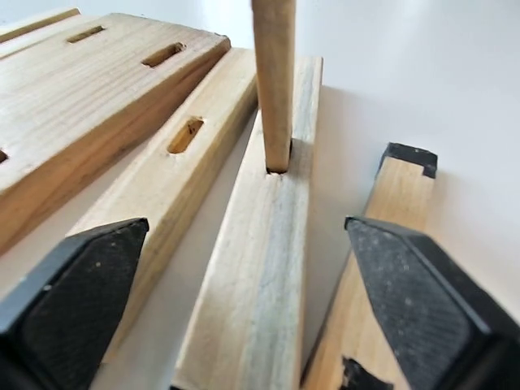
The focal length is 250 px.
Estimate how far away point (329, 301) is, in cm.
10.2
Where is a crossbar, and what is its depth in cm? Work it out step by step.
Pixel: (274, 80)
Edges: (257, 87), (292, 87)
Apparent size = 292 − 257 = 35 px
True size ≈ 1.1 cm
Depth = focal length × true size / apparent size = 250 × 1.1 / 35 = 7.9 cm
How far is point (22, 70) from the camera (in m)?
0.160
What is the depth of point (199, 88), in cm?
15.6
